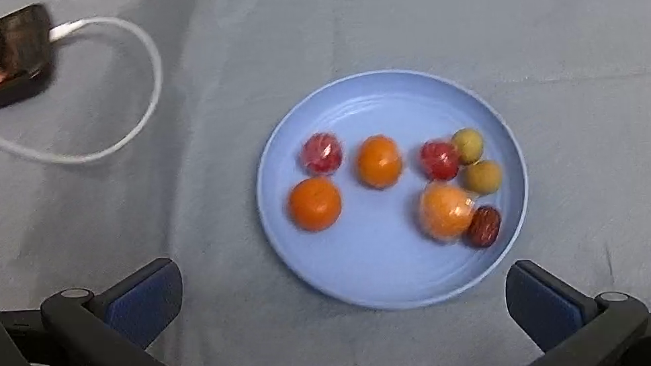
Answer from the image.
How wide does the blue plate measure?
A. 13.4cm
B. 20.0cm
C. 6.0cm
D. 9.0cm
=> B
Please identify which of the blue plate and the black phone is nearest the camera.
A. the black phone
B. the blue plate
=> A
